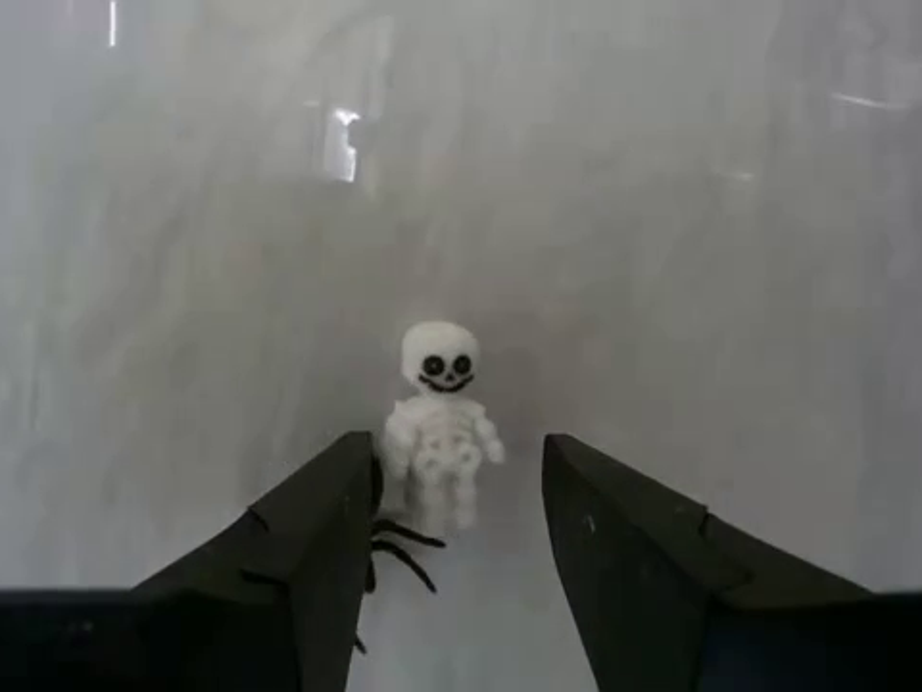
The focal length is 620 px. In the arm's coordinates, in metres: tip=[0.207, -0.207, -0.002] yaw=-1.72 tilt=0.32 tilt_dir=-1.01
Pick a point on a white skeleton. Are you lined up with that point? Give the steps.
White skeleton: at (436, 418)
Where the gripper would land: (458, 461)
Gap right in the image ≈ -0.004 m
Gap up in the image ≈ 0.008 m
Image right, in the arm's axes = (cos(yaw), sin(yaw)) = (cos(-1.72), sin(-1.72)) = (-0.149, -0.989)
Image up, in the arm's axes = (-sin(yaw), cos(yaw)) = (0.989, -0.149)
Move = gap right × image right + gap up × image up = -0.004 × (-0.149, -0.989) + 0.008 × (0.989, -0.149) = (0.009, 0.003) m
New position = tip + move = (0.207, -0.207) + (0.009, 0.003) = (0.216, -0.204) m
Distance to move = √(0.009² + 0.003²) = 0.009 m
Lined up (within 0.02 m)? 0.009 < 0.02, so yes
